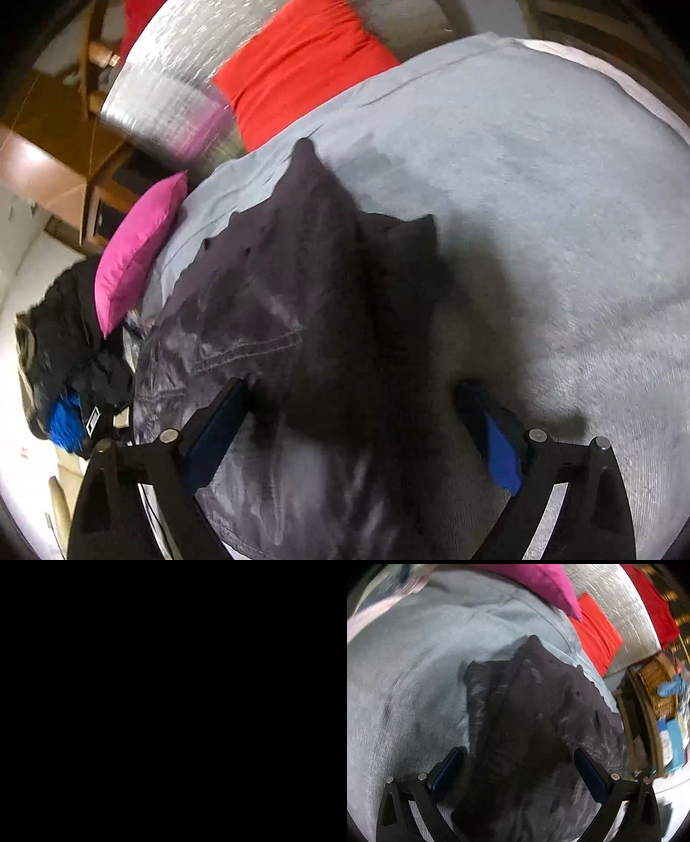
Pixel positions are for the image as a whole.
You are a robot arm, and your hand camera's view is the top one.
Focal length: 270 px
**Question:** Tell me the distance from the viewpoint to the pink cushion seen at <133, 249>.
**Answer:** 40.9 centimeters

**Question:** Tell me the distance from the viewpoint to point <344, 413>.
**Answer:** 9.3 centimeters

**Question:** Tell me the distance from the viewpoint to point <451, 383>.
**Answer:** 11.9 centimeters

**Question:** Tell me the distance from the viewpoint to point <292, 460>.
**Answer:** 9.1 centimeters

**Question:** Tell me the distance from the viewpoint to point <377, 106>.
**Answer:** 28.1 centimeters

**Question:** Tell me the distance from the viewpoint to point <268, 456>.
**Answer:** 10.1 centimeters

